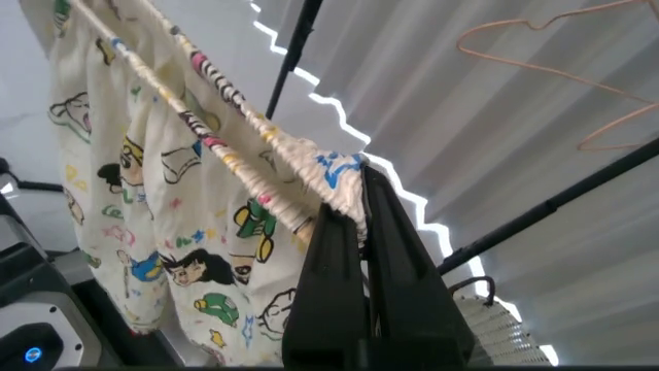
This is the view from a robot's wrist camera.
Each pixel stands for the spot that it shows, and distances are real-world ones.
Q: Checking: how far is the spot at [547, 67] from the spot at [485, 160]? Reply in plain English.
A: The direct distance between the spot at [547, 67] and the spot at [485, 160] works out to 0.4 meters.
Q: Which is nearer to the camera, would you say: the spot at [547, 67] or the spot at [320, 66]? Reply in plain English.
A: Looking at the spot at [547, 67] and the spot at [320, 66], the camera sits closer to the spot at [547, 67].
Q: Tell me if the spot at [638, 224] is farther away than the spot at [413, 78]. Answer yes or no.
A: No
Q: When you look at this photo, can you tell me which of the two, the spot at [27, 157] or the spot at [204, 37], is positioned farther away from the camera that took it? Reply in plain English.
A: Comparing the spot at [204, 37] and the spot at [27, 157], the more distant object is the spot at [204, 37].
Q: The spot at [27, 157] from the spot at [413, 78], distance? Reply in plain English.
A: A straight line from the spot at [27, 157] to the spot at [413, 78] would be 1.4 meters long.
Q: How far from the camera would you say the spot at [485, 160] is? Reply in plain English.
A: Looking through the camera, the spot at [485, 160] is about 1.3 meters away.
